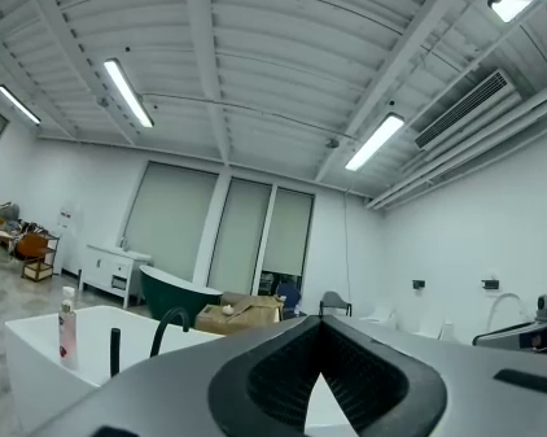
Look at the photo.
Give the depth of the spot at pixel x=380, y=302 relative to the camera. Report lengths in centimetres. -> That's 290.6 cm.
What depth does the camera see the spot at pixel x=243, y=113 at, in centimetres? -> 255.7 cm.
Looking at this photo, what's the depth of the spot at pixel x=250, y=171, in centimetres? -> The spot at pixel x=250, y=171 sits about 378.8 cm away.
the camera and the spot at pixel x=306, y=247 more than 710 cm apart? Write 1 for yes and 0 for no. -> 0
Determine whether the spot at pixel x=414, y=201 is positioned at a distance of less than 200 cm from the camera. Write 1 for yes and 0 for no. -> 0
